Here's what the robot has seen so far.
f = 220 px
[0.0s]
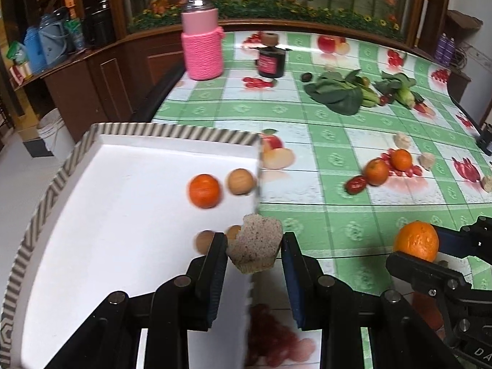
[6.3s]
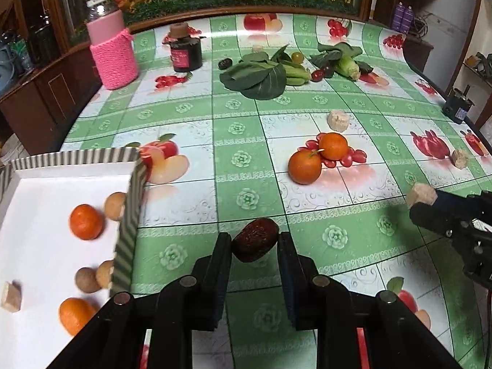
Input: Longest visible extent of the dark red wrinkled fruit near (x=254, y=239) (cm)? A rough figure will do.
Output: 3 centimetres
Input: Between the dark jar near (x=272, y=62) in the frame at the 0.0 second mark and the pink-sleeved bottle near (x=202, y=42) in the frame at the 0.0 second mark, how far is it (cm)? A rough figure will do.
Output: 14 centimetres
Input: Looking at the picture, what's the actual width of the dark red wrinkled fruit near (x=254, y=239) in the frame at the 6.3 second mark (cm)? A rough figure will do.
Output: 2 centimetres
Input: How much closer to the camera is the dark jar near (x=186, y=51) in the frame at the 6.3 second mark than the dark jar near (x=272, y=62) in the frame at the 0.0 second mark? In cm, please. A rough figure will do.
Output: 7 centimetres
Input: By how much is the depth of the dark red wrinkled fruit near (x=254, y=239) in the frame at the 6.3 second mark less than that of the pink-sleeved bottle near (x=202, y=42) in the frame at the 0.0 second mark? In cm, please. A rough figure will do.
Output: 23 centimetres
